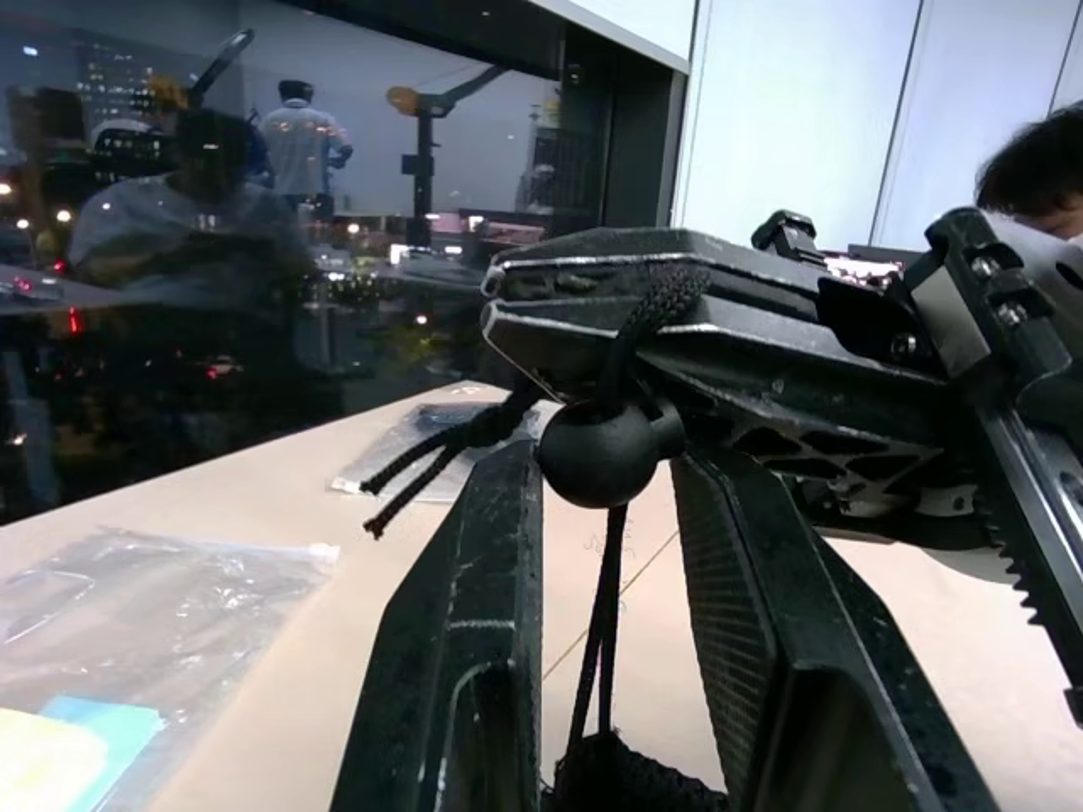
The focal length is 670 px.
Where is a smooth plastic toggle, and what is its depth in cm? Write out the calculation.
Pixel: (603, 452)
Edge pixels: (609, 419), (612, 507)
Size in pixels = √((612 - 609)² + (507 - 419)²) = 88 px
Actual size ≈ 1.2 cm
Depth = focal length · actual size / size in pixels = 670 · 1.2 / 88 = 9.1 cm
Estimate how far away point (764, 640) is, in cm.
6.1
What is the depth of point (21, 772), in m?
0.26
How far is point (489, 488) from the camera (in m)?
0.08
